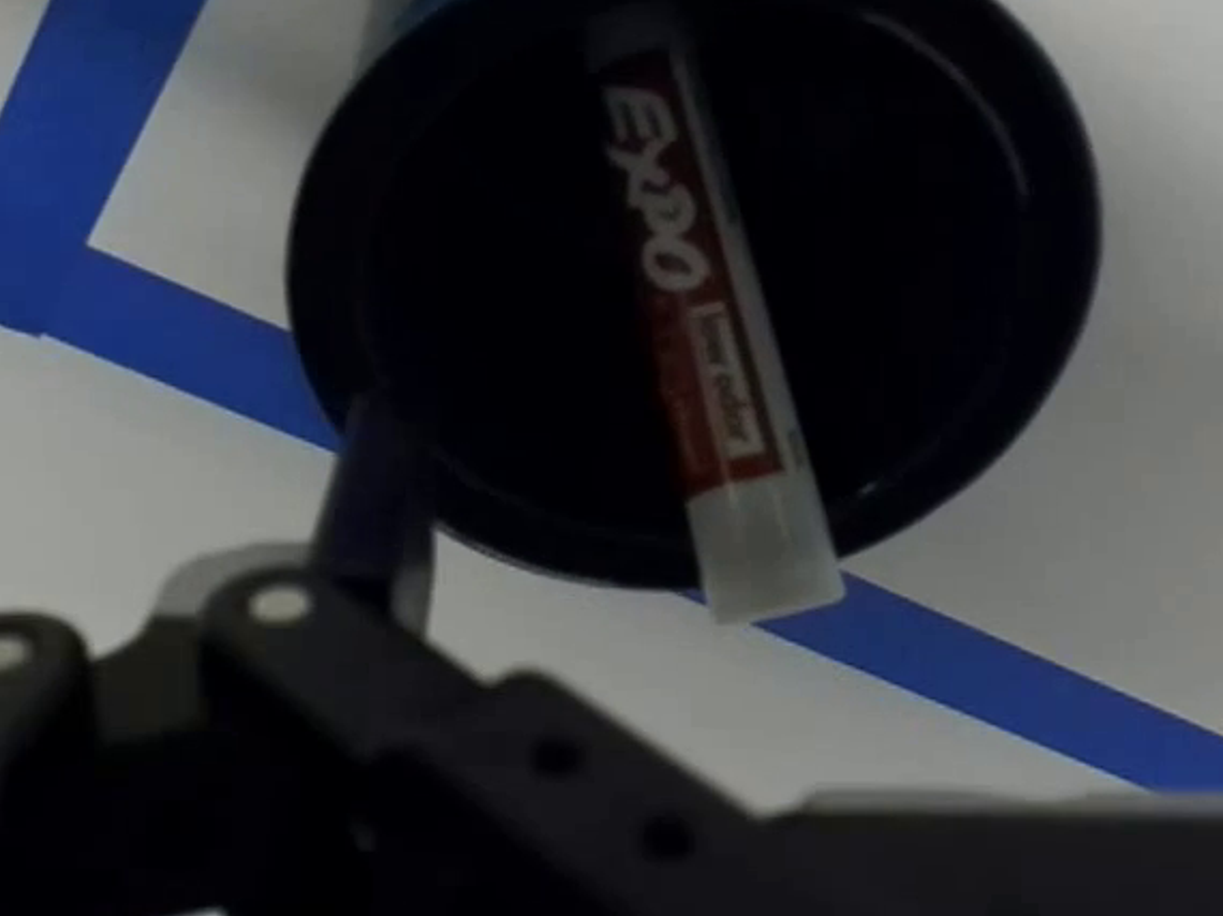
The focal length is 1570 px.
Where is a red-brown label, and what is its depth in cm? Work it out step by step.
Location: (706, 372)
Edges: (637, 54), (732, 479)
Apparent size = √((732 − 637)² + (479 − 54)²) = 435 px
True size ≈ 6.3 cm
Depth = focal length × true size / apparent size = 1570 × 6.3 / 435 = 22.7 cm
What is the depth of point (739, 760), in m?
0.387
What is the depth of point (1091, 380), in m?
0.326
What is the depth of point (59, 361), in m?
0.314
